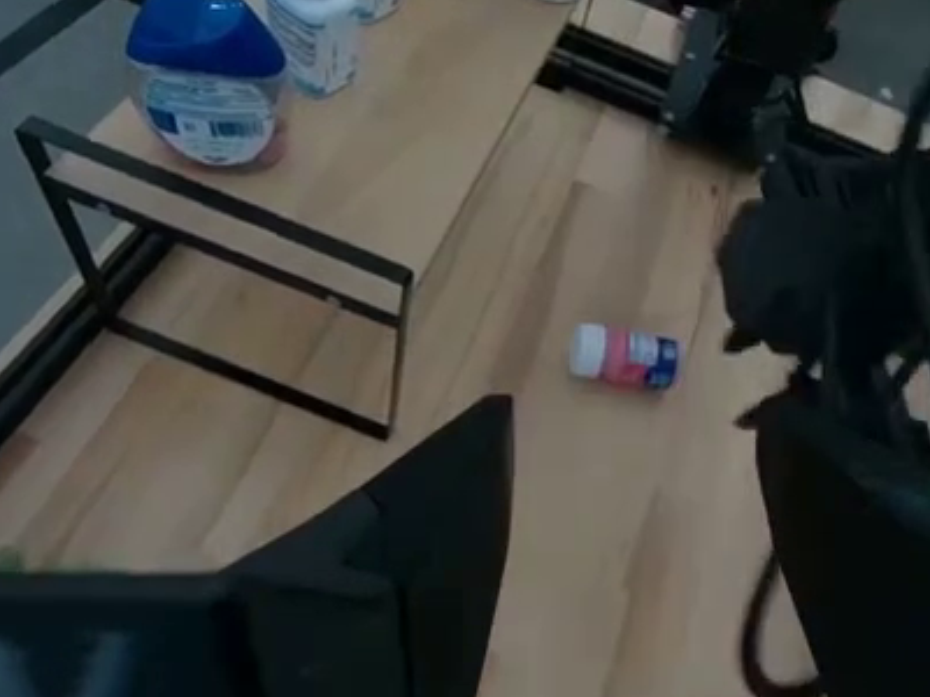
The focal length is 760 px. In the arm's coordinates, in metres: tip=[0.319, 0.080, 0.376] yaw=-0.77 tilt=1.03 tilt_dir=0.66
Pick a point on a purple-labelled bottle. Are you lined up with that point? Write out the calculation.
Purple-labelled bottle: at (624, 356)
Spot straight below the gripper: below the image
Offset right in the image ≈ 0.101 m
Offset up in the image ≈ 0.259 m
Image right, in the arm's axes = (cos(yaw), sin(yaw)) = (cos(-0.77), sin(-0.77)) = (0.718, -0.696)
Image up, in the arm's axes = (-sin(yaw), cos(yaw)) = (0.696, 0.718)
Move = offset right × image right + offset up × image up = 0.101 × (0.718, -0.696) + 0.259 × (0.696, 0.718) = (0.253, 0.116) m
Target = tip + move = (0.319, 0.080) + (0.253, 0.116) = (0.572, 0.196) m
Length of the move = √(0.253² + 0.116²) = 0.278 m
Lined up (within 0.02 m)? 0.278 ≥ 0.02, so no
